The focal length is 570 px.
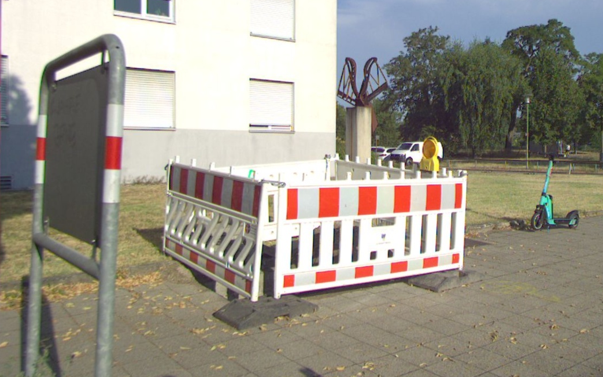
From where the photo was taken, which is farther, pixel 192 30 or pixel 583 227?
pixel 192 30

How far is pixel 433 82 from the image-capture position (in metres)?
56.7

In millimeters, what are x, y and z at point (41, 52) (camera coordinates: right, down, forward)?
(-5824, -2996, 13681)

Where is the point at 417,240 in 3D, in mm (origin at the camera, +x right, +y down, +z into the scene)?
(1593, 680, 7752)

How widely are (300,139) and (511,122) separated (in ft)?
153

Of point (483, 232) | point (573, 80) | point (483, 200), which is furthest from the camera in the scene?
point (573, 80)

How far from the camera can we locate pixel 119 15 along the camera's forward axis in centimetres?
1456

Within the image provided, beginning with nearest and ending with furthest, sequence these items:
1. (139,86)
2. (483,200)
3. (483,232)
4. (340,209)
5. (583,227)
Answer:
(340,209) → (483,232) → (583,227) → (483,200) → (139,86)

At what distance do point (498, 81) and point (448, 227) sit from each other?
42556mm

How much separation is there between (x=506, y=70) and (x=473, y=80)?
113 inches

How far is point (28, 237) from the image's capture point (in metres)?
7.72

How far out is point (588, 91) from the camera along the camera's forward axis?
2234 inches

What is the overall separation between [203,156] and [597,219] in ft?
33.2

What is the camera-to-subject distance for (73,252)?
670cm

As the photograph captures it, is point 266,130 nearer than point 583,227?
No

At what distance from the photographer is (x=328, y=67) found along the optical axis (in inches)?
714

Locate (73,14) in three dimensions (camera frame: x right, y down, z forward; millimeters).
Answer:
(-5285, -3950, 13998)

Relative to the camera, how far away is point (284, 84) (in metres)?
17.4

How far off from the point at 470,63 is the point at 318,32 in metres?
34.0

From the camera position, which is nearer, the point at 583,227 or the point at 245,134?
the point at 583,227

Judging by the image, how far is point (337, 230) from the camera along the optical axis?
655cm

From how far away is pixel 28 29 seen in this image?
13503 millimetres

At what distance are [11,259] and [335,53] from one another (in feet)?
44.2
